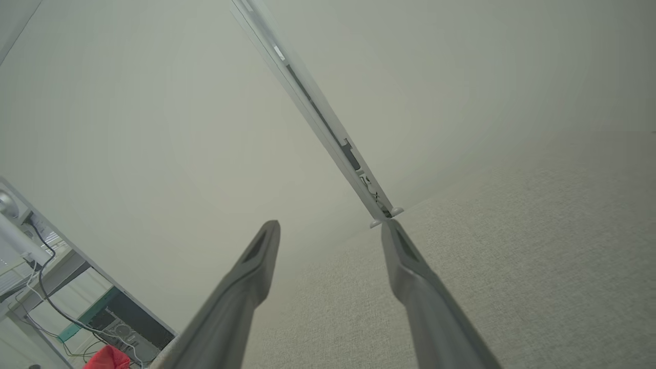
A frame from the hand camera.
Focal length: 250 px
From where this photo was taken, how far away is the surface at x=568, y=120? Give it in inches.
around 25in
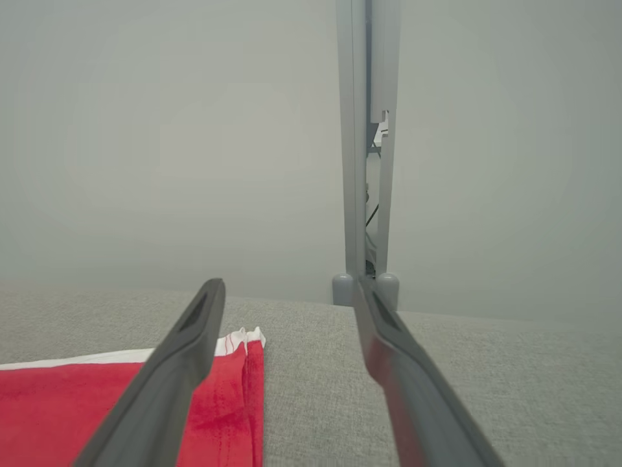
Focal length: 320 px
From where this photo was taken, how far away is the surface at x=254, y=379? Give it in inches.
around 8in
